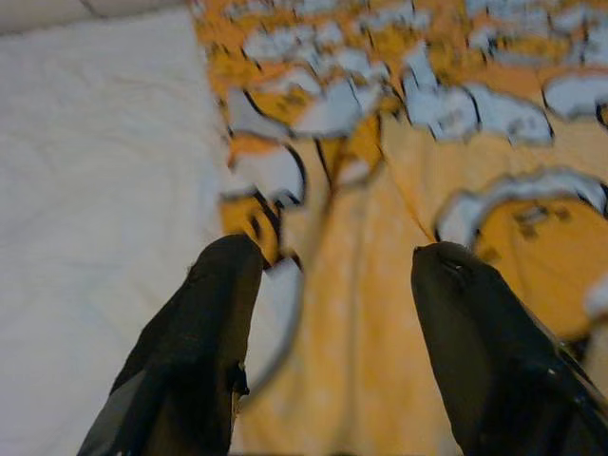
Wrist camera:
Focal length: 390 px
I want to know how far the point at (308, 61) is from the camera. Around 63.2 cm.
I want to know how far the point at (19, 149) is from the camera. Around 52.2 cm.
I want to know how far the point at (502, 191) is from the camera. Around 33.8 cm.
I want to know how far the point at (474, 264) is from the camera. Around 8.1 cm.
I want to know how far the point at (382, 246) is from the camera. Around 31.0 cm.
